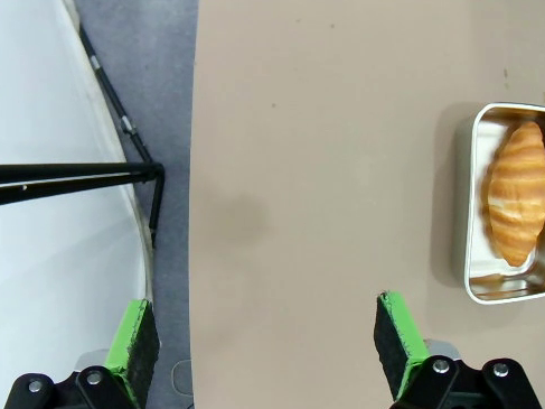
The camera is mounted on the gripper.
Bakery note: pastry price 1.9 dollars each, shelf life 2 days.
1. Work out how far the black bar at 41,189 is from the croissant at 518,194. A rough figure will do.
It's about 0.63 m.
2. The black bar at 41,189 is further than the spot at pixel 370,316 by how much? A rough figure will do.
Estimated 0.16 m.
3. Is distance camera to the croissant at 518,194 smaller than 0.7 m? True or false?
true
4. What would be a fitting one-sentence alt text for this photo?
A robot gripper with green-edged fingers is open over a beige table, with a croissant in a metal tray to the right.
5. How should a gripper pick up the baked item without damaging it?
Close on it gently around its sides, using light force so the pastry isn't crushed.
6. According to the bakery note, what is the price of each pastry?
Each pastry costs 1.9 dollars.
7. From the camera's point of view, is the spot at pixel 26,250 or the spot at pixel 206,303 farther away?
I'd go with the spot at pixel 26,250.
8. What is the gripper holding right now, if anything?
Nothing
